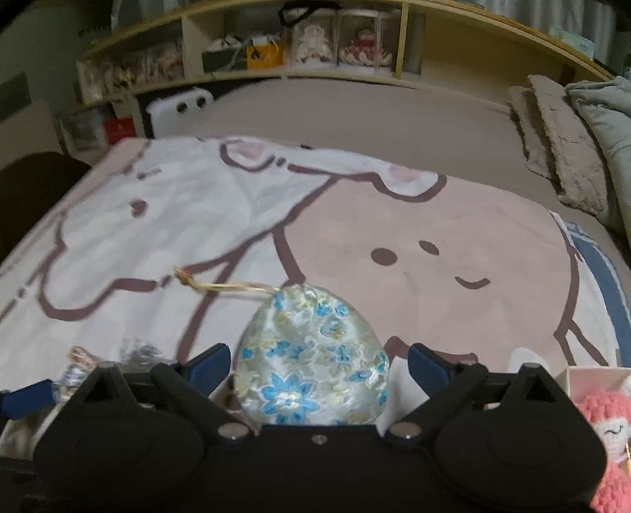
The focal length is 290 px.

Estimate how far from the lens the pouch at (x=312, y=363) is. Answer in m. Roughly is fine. About 0.12 m
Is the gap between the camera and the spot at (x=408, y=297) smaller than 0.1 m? No
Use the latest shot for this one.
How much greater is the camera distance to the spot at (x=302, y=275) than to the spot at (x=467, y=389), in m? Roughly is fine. About 0.16 m
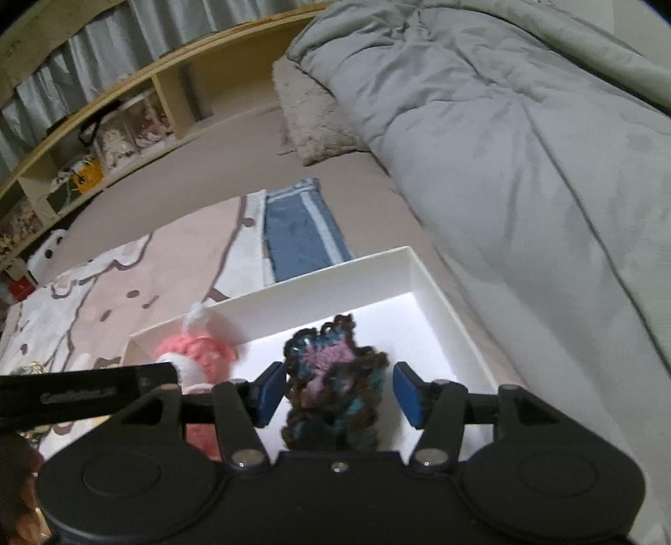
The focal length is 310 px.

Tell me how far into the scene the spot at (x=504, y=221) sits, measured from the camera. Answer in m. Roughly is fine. About 0.23 m
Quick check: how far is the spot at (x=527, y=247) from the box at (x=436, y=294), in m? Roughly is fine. About 0.09 m
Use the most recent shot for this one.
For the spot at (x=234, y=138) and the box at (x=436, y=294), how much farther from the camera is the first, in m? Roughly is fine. About 0.52 m
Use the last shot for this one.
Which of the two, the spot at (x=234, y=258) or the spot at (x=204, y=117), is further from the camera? The spot at (x=204, y=117)
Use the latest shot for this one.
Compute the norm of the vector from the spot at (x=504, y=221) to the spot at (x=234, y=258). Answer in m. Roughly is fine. About 0.28 m
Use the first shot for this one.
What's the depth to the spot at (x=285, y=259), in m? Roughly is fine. About 0.24 m
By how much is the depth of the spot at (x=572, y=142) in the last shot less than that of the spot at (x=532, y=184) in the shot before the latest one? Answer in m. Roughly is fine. 0.23 m
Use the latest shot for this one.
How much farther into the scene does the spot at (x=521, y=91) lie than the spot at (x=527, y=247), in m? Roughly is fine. About 0.06 m
